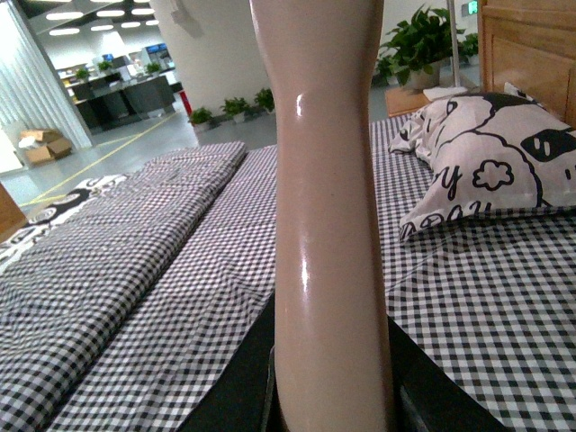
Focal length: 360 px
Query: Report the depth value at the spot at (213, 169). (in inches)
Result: Looks like 57.6 inches.
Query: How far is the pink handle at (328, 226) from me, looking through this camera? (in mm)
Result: It's roughly 78 millimetres from the lens.
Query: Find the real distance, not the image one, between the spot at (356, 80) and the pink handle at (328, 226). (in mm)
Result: Roughly 41 millimetres.
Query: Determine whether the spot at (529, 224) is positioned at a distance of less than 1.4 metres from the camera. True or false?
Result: True.
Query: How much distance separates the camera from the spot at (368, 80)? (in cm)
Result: I'd estimate 9.6 centimetres.
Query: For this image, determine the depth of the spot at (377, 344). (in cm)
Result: The spot at (377, 344) sits about 6.9 centimetres away.
